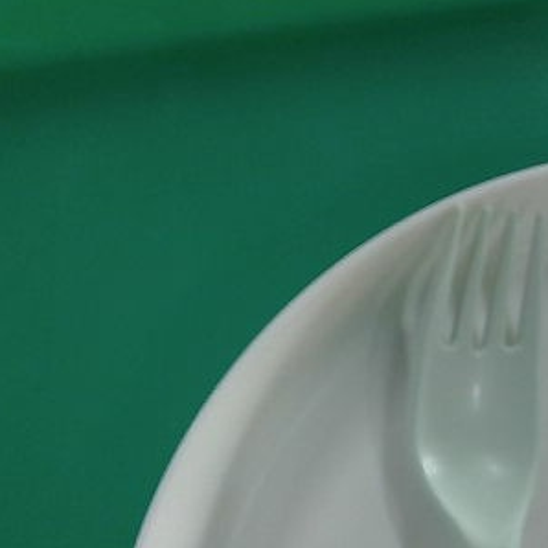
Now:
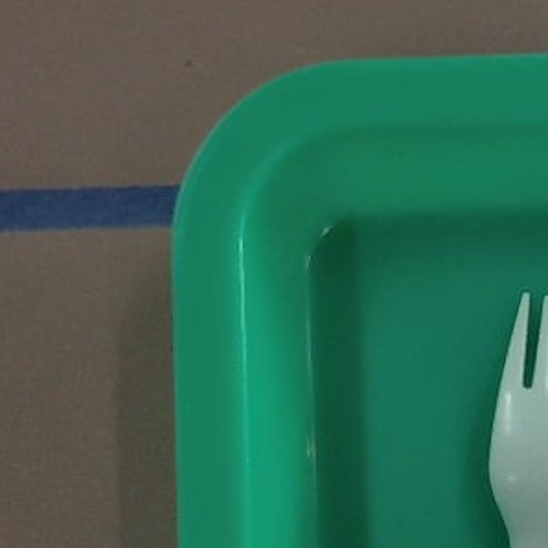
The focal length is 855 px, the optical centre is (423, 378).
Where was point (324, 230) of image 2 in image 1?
out of view
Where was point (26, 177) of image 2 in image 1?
out of view
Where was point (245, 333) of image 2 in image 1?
out of view
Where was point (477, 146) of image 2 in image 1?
out of view
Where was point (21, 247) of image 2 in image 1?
out of view
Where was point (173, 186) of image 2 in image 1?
out of view
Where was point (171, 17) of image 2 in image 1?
out of view
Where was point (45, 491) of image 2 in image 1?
out of view
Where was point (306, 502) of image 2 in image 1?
out of view
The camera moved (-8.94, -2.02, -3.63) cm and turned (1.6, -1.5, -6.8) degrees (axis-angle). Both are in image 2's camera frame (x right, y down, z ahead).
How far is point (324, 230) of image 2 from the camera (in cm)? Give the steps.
In image 1: out of view, so can't triangulate
Estimated depth ~ 19.3 cm
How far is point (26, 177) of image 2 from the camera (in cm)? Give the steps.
In image 1: out of view, so can't triangulate
Estimated depth ~ 19.9 cm
